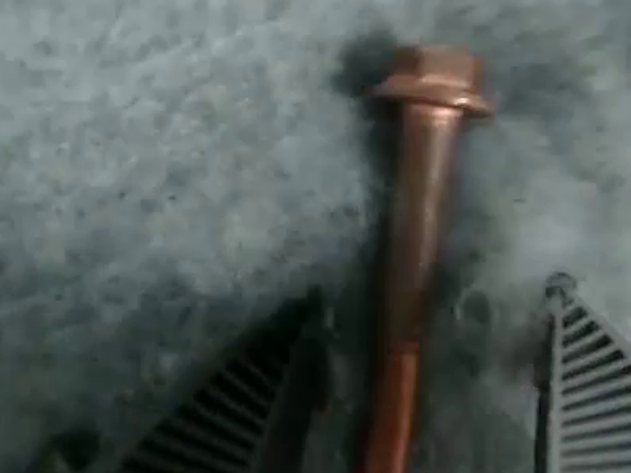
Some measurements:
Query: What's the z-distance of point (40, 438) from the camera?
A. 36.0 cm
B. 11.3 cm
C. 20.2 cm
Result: B.
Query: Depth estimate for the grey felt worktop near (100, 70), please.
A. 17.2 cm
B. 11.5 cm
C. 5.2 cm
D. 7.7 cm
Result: B.
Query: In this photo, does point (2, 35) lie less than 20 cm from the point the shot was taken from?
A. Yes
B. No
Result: A.
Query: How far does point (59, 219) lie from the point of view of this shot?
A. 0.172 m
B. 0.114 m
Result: B.
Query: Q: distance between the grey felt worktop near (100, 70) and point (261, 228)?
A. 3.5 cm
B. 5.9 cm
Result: A.
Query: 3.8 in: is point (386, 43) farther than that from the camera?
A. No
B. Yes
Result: B.
